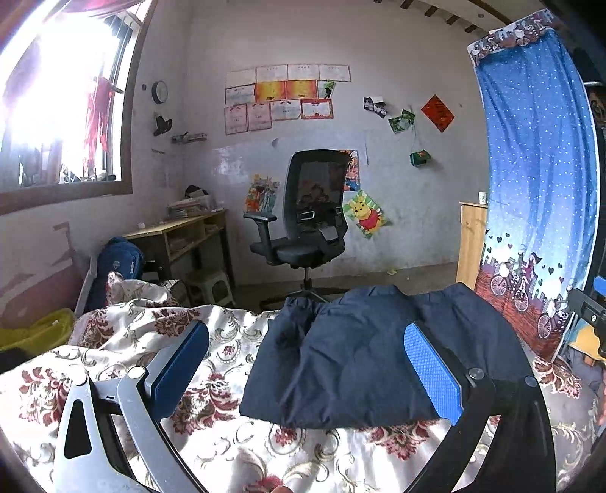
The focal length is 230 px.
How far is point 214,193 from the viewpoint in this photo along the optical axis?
1839 millimetres

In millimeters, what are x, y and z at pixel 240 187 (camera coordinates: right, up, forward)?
(-525, 557, 1846)

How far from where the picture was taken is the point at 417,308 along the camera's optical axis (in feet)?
1.407

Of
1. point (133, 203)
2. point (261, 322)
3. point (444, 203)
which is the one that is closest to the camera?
point (261, 322)

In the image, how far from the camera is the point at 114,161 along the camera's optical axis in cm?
89.8

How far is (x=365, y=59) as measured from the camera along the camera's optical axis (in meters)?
1.560

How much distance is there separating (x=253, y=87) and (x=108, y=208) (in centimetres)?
153.0

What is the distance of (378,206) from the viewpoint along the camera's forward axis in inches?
76.33

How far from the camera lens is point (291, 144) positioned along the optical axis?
177.3cm

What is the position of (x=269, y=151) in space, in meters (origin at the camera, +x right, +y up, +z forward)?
(-0.277, 0.850, 1.779)

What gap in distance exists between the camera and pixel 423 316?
0.397 metres

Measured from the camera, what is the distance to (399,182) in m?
1.888

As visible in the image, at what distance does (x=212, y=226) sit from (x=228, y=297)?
0.538 meters

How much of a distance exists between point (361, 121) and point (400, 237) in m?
1.111

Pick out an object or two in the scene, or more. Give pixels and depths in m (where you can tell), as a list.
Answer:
- wooden desk (182, 235): 1.097 m
- black office chair (307, 224): 1.127 m
- floral bedspread (212, 448)
- yellow basin (42, 334)
- dark navy garment (352, 353): 0.333 m

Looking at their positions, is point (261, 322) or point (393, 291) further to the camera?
point (261, 322)

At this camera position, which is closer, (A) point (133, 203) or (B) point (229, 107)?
(A) point (133, 203)

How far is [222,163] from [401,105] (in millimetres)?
1700
